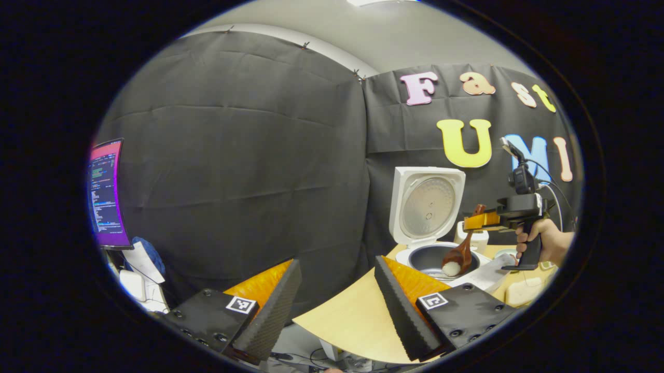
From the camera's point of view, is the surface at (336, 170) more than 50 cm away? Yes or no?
yes
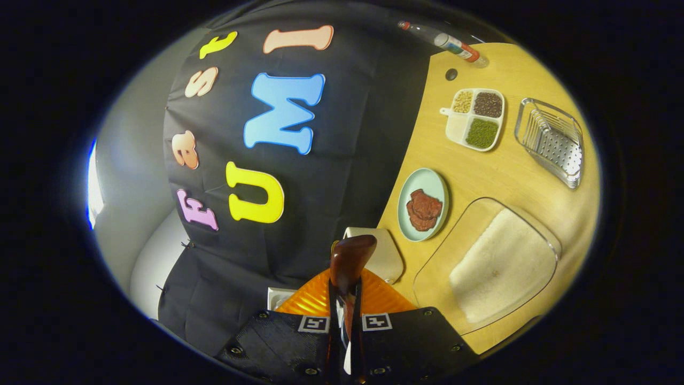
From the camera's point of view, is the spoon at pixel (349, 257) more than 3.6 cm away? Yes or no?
yes
